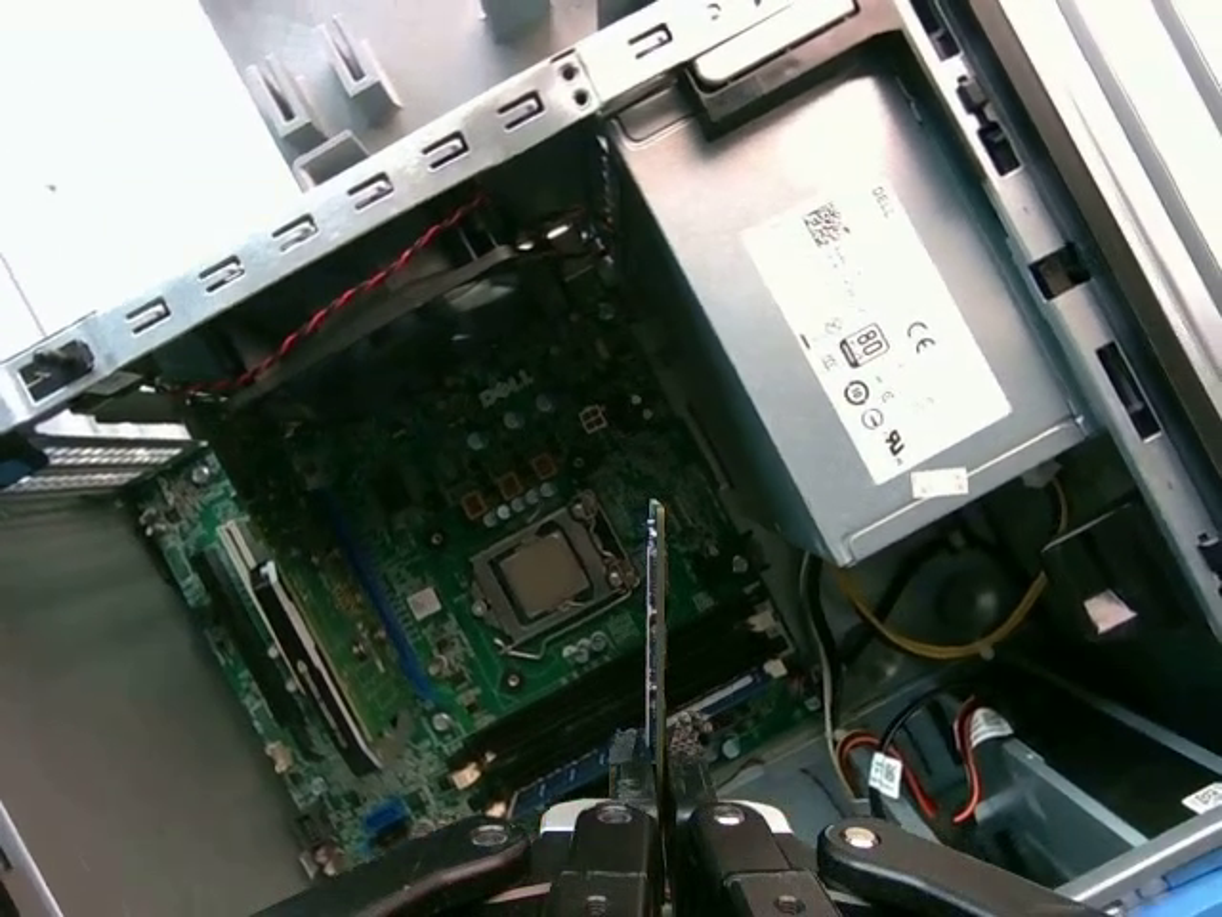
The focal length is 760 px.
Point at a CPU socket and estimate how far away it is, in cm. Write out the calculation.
Position in the image: (558, 572)
Edges: (487, 608), (617, 539)
Apparent size = sqrt((617 - 487)^2 + (608 - 539)^2) = 147 px
Actual size ≈ 6.7 cm
Depth = focal length * actual size / apparent size = 760 * 6.7 / 147 = 34.6 cm
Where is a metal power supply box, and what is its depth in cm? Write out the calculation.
Position in the image: (829, 239)
Edges: (753, 120), (955, 506)
Apparent size = sqrt((955 - 753)^2 + (506 - 120)^2) = 436 px
Actual size ≈ 11.9 cm
Depth = focal length * actual size / apparent size = 760 * 11.9 / 436 = 20.7 cm
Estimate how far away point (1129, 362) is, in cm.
19.5
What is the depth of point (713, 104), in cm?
19.6
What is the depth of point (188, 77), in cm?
36.4
